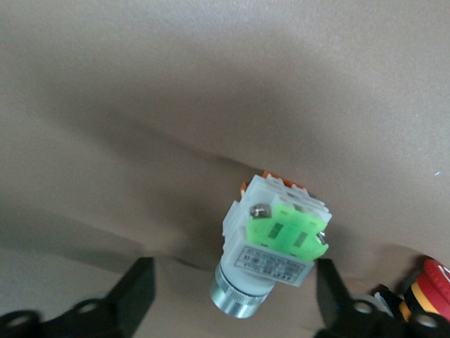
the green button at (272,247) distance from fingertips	1.9 in
